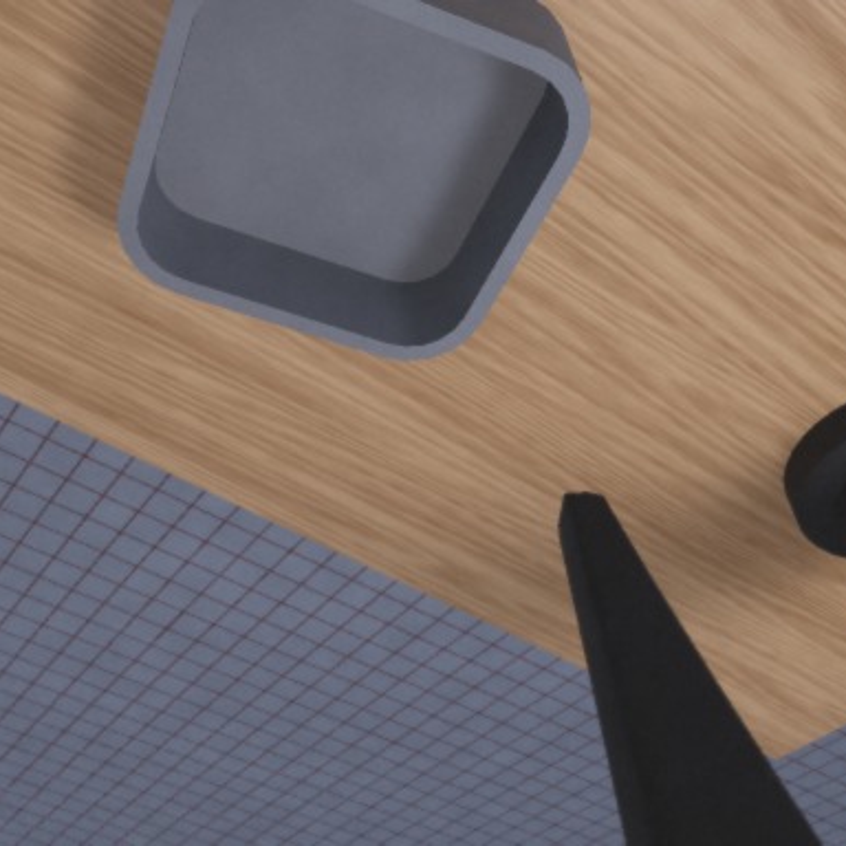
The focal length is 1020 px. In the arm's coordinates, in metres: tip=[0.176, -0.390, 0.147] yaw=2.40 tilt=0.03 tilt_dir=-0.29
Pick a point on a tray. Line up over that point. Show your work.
Tray: at (353, 161)
Where the gripper would land: above the picture
Gap right in the picture ~ 0.010 m
Gap up in the picture ~ -0.071 m
Picture right, in the arm's axes = (cos(yaw), sin(yaw)) = (cos(2.40), sin(2.40)) = (-0.737, 0.675)
Picture up, in the arm's axes = (-sin(yaw), cos(yaw)) = (-0.675, -0.737)
Move = gap right * picture right + gap up * picture up = 0.010 * (-0.737, 0.675) + (-0.071) * (-0.675, -0.737) = (0.041, 0.059) m
Goal = tip + move = (0.176, -0.390) + (0.041, 0.059) = (0.217, -0.331) m
Length of the move = sqrt(0.041**2 + 0.059**2) = 0.072 m
Lined up to begin with (within 0.02 m)? 0.072 >= 0.02, so no
